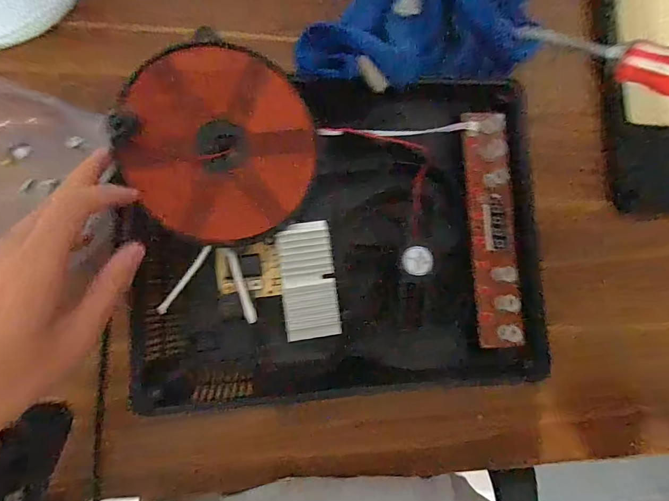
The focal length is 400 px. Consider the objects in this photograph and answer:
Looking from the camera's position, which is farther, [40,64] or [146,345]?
[40,64]

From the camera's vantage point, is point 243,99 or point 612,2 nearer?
point 243,99

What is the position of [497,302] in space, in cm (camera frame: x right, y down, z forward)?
(14.0, 4.5, 33.9)

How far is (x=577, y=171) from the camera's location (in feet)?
1.420

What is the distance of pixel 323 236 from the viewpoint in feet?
1.141

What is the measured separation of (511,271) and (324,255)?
160 millimetres

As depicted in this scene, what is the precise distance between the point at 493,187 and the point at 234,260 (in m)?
0.232

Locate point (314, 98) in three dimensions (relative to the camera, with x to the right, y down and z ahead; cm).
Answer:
(-1.7, -12.8, 33.4)

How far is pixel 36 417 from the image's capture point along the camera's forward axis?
0.259 m

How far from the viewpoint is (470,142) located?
35.6cm

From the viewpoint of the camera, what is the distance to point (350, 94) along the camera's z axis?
13.37 inches

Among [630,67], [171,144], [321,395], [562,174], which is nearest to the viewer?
[630,67]

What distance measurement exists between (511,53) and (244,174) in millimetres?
256

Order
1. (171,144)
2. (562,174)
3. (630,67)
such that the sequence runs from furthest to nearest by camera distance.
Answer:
(562,174) > (171,144) > (630,67)

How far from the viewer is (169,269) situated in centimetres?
31.1

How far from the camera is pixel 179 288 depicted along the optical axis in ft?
1.020

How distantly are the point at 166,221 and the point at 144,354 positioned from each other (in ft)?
0.342

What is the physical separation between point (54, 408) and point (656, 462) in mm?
598

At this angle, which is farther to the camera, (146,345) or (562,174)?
(562,174)

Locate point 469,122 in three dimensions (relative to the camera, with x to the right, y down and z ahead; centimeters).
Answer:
(12.1, -11.5, 35.6)

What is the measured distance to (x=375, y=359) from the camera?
14.02 inches

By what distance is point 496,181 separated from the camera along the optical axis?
35.0cm
